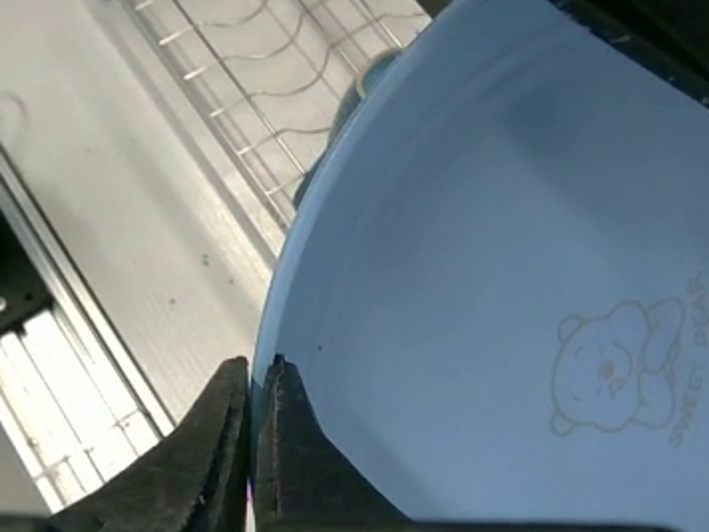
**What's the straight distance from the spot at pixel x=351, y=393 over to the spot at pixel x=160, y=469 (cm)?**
7.9 centimetres

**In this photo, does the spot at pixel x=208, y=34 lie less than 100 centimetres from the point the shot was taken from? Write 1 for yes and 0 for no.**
1

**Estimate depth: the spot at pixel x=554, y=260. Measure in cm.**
18.0 centimetres

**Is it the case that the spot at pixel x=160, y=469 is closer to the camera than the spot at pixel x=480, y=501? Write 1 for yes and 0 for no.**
1

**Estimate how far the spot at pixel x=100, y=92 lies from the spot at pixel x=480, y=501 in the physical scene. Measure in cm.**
54.9 centimetres

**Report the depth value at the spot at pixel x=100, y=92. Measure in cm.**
63.6 centimetres

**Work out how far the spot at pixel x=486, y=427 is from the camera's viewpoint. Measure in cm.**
18.2 centimetres

